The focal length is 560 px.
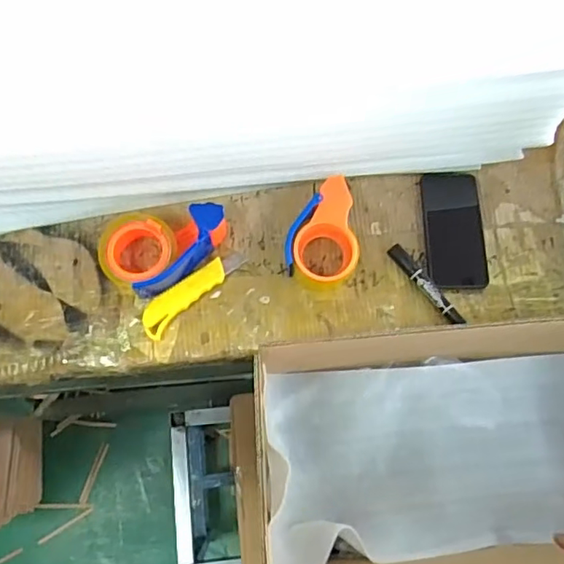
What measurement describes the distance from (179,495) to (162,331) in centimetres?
47.2

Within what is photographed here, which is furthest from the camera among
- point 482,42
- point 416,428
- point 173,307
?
point 416,428

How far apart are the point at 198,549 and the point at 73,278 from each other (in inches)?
30.10

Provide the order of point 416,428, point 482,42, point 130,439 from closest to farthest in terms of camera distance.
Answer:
1. point 482,42
2. point 416,428
3. point 130,439

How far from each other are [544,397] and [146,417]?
955 millimetres

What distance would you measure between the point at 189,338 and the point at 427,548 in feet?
1.398

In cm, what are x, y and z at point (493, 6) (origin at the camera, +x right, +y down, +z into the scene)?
(23.7, -30.8, 62.9)

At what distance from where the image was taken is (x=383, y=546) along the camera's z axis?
74.0cm

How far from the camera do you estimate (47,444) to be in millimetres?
1388

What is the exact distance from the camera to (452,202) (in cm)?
82.1

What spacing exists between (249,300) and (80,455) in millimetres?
900

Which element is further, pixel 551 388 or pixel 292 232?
pixel 551 388

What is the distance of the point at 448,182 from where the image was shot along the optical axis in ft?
2.719

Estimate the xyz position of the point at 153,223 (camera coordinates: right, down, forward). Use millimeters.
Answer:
(-156, -71, 682)

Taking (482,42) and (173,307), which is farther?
(173,307)

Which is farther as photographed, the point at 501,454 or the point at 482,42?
the point at 501,454

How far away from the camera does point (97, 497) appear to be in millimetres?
1358

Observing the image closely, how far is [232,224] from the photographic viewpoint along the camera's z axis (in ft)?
2.469

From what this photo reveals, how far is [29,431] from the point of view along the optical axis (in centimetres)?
132.4

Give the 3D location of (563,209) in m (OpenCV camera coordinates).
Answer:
(0.393, -0.101, 0.783)

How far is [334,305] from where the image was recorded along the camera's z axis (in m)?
0.723

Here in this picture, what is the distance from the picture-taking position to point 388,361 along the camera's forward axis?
769 millimetres

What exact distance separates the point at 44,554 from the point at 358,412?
977mm
